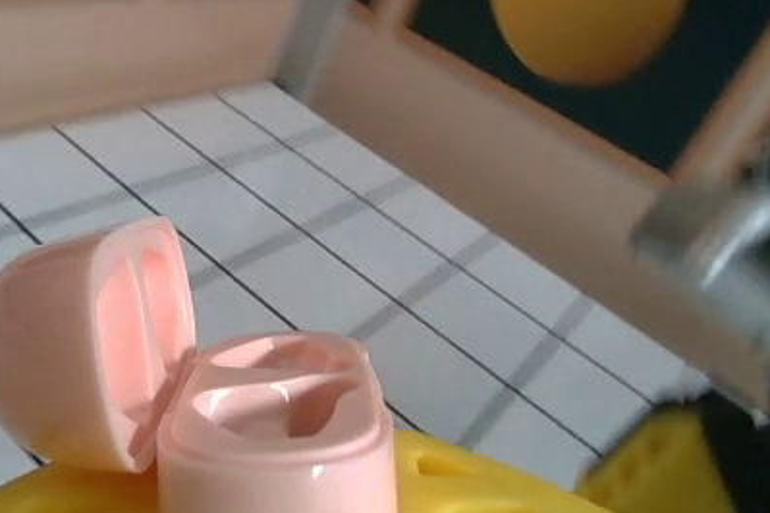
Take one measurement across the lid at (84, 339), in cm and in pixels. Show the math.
Physical span ≈ 2.1 cm
Endpoints: (68, 239), (106, 467)
Span in pixels = √((106 − 68)² + (467 − 239)²) = 231 px
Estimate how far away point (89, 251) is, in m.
0.069
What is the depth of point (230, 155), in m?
0.690
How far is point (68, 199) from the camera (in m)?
0.555
